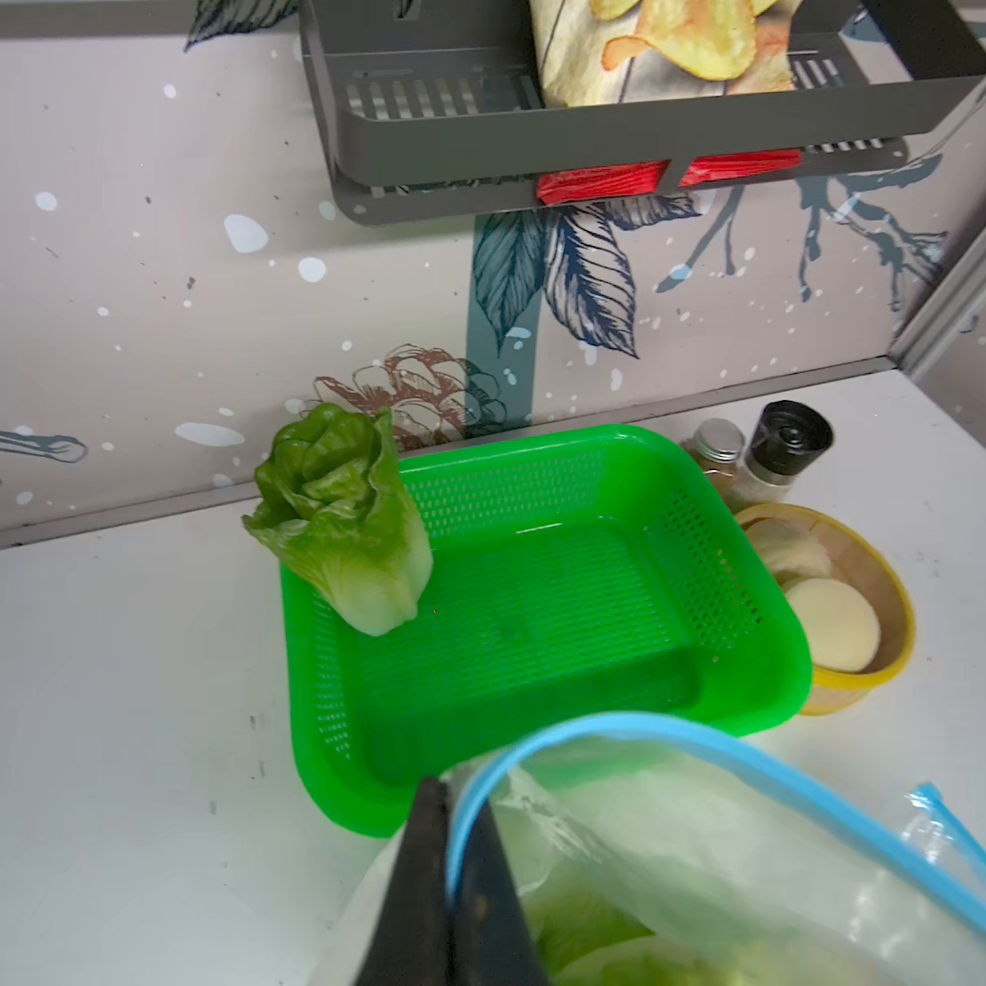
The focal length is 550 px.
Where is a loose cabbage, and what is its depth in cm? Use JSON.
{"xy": [345, 528], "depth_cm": 38.0}
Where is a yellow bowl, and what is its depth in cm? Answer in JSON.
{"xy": [888, 598], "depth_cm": 47.8}
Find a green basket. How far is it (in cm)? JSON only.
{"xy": [551, 614], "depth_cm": 51.7}
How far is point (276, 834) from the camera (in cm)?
40.7
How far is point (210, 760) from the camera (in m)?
0.44
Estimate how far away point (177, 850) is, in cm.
39.9
